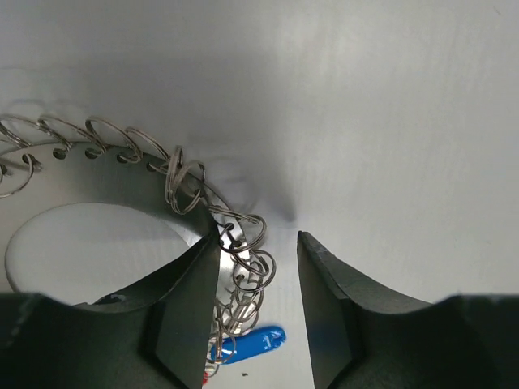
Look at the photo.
Prompt: What's the lateral misalignment of the blue tag at <265, 339> relative to the jaws? Answer in cm.
Response: Right: 0.4 cm.

Prompt: What is the depth value of the blue tag at <265, 339>? Answer in cm.
Response: 19.7 cm.

